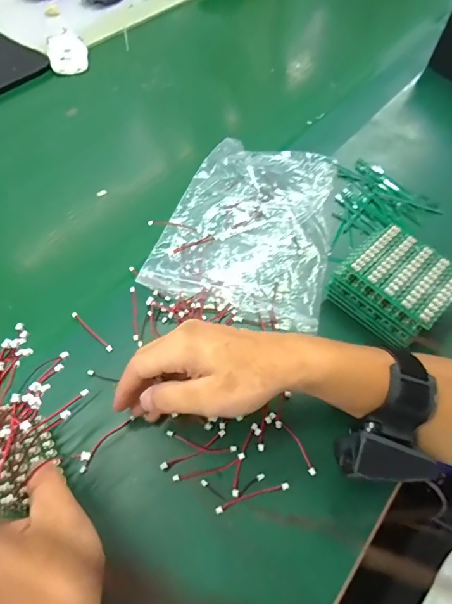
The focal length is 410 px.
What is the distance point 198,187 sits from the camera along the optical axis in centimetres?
47.4

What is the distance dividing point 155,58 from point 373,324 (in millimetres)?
581

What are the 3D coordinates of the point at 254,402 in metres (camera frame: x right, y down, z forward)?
(0.019, 0.066, 0.269)

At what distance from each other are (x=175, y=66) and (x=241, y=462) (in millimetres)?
667

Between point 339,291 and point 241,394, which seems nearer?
point 241,394

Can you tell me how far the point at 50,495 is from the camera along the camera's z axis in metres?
0.24

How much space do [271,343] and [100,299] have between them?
55.9cm

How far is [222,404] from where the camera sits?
26.5 cm

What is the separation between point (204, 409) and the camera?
0.27 m

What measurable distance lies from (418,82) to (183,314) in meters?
0.55

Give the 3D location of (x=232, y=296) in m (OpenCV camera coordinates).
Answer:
(0.007, -0.005, 0.398)

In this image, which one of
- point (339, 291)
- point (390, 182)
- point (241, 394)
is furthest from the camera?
point (390, 182)

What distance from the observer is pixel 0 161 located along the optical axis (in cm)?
65.6

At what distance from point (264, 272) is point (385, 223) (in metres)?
0.16

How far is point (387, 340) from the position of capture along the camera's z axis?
0.38 meters

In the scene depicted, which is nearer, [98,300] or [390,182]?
[390,182]

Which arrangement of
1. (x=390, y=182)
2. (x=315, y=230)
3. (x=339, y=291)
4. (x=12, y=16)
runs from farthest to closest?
1. (x=12, y=16)
2. (x=390, y=182)
3. (x=315, y=230)
4. (x=339, y=291)

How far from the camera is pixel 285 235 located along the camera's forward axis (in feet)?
1.46

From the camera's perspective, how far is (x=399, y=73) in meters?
0.62

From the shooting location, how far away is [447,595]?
15.55 inches

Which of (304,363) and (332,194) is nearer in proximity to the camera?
(304,363)

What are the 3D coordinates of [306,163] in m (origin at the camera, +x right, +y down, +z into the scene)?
(0.100, -0.171, 0.502)

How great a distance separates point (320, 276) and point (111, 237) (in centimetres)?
45.1
